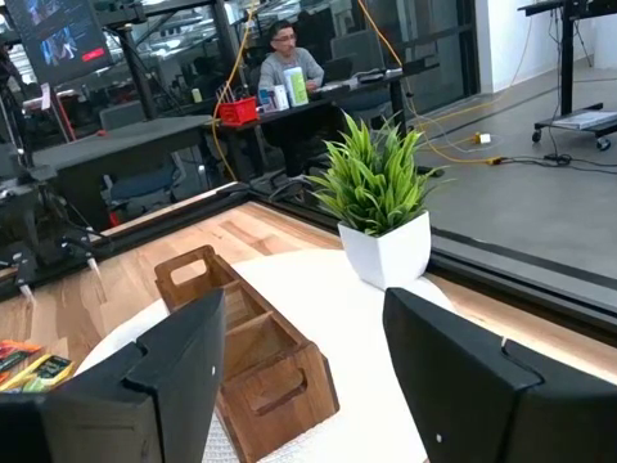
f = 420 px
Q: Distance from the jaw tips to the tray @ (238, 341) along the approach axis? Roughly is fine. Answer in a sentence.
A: Projected onto the approach axis, the distance from the fingertips to the tray @ (238, 341) comes to 18 cm.
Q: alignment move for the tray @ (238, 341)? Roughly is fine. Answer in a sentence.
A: Lining the jaws up with the tray @ (238, 341) requires a translation of 4 cm to the left and 14 cm down.
